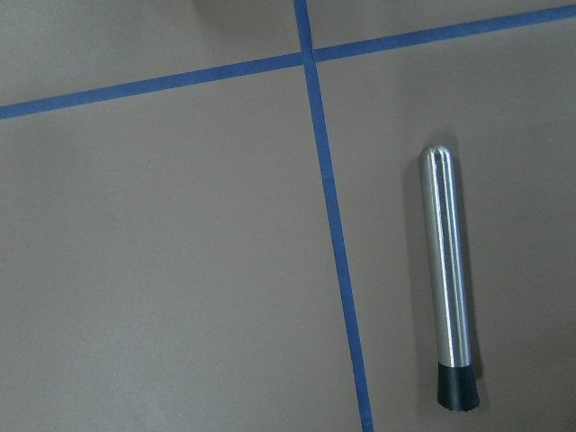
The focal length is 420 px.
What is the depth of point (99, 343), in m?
0.354
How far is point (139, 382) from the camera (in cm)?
35.8
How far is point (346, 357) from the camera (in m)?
0.353
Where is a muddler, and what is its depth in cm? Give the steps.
Position in the image: (446, 279)
Edges: (438, 145), (459, 410)
Span in pixels = sqrt((459 - 438)^2 + (410 - 145)^2) = 266 px
Real span: about 21.1 cm
Depth = focal length * real span / span in pixels = 420 * 21.1 / 266 = 33.3 cm
